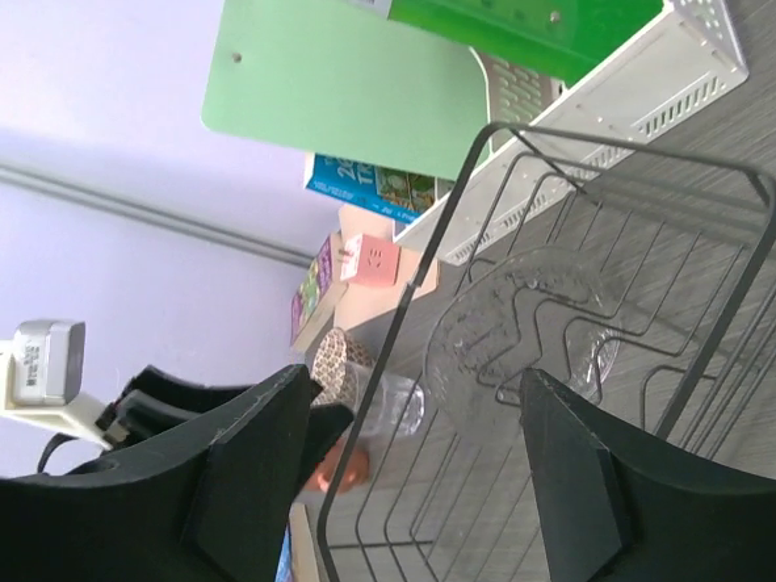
From the fingertips, the distance to the dish rack @ (x=699, y=250) comes to twenty-eight centimetres.
